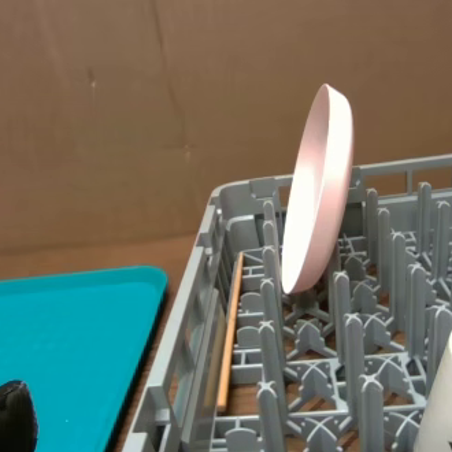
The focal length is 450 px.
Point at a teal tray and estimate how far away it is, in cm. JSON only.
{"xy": [51, 330], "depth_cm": 47.2}
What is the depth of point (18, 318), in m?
0.506
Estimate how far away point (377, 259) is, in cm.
46.3
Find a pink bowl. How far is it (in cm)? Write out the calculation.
Location: (307, 259)
Edges: (300, 290), (337, 92)
Span in the image = √((337 − 300)² + (290 − 92)²) = 201 px
Actual span ≈ 15.6 cm
Depth = focal length × actual span ÷ span in the image = 450 × 15.6 ÷ 201 = 34.9 cm
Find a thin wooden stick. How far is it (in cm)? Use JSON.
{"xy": [237, 278], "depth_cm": 47.3}
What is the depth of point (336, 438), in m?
0.267
